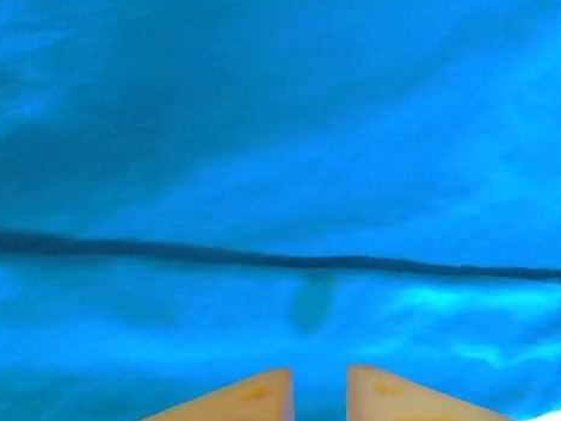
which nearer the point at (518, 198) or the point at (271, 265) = the point at (271, 265)
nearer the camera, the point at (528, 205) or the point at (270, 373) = the point at (270, 373)
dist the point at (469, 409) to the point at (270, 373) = 3.6 cm
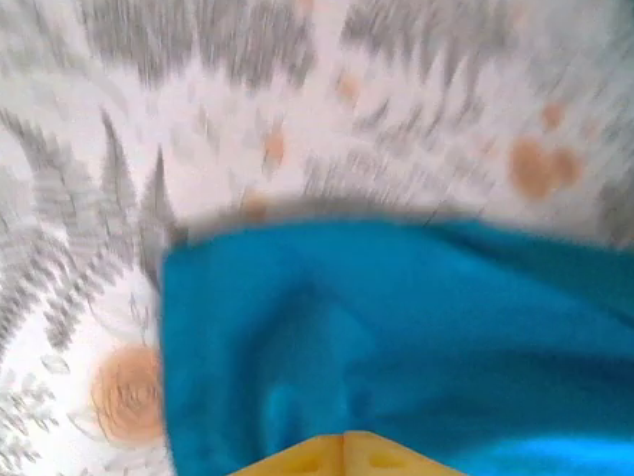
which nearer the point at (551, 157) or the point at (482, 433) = the point at (482, 433)
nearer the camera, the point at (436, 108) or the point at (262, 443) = the point at (262, 443)
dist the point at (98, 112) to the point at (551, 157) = 30.7 cm
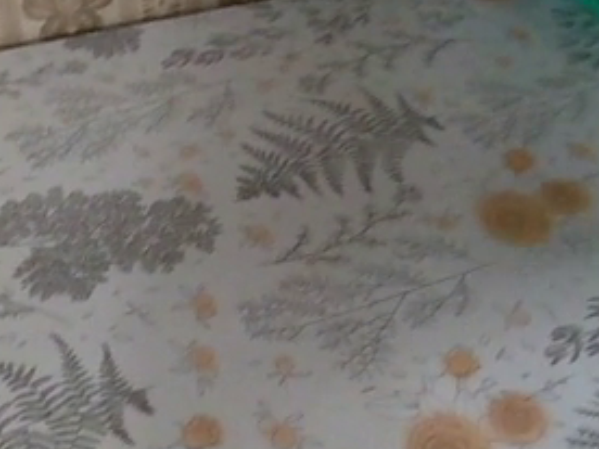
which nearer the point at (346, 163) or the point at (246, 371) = the point at (246, 371)
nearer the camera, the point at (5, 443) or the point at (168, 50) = the point at (5, 443)
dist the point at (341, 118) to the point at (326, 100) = 2.0 cm
